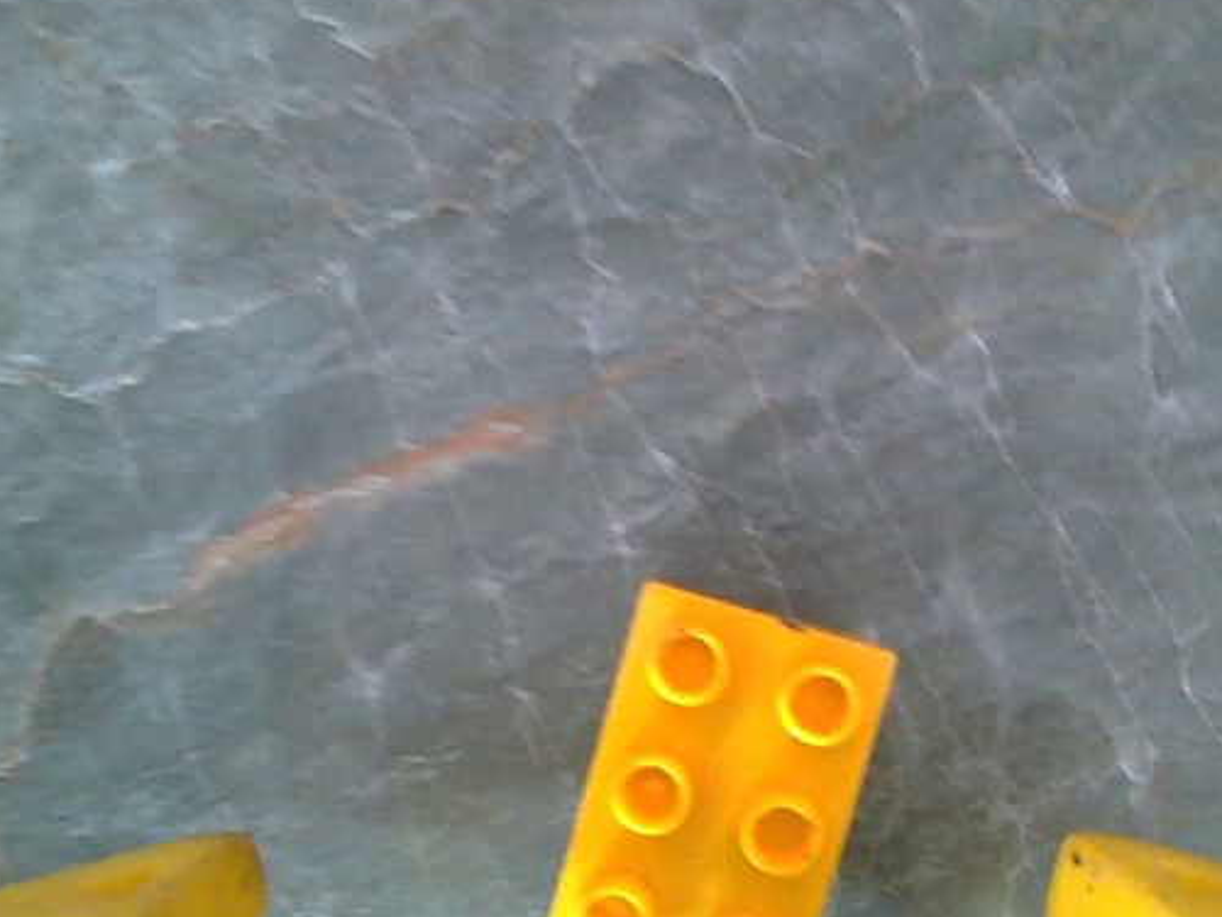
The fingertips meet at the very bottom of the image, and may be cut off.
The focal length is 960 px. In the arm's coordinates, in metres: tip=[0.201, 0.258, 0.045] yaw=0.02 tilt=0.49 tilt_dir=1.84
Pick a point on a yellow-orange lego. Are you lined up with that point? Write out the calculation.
Yellow-orange lego: at (707, 861)
Spot straight below the gripper: (680, 824)
Offset right in the picture ≈ 0.003 m
Offset up in the picture ≈ -0.005 m
Picture right, in the arm's axes = (cos(yaw), sin(yaw)) = (cos(0.02), sin(0.02)) = (1.000, 0.020)
Picture up, in the arm's axes = (-sin(yaw), cos(yaw)) = (-0.020, 1.000)
Move = offset right × picture right + offset up × picture up = 0.003 × (1.000, 0.020) + (-0.005) × (-0.020, 1.000) = (0.003, -0.005) m
New position = tip + move = (0.201, 0.258) + (0.003, -0.005) = (0.204, 0.253) m
Length of the move = √(0.003² + (-0.005)²) = 0.006 m
Lined up (within 0.02 m)? 0.006 < 0.02, so yes
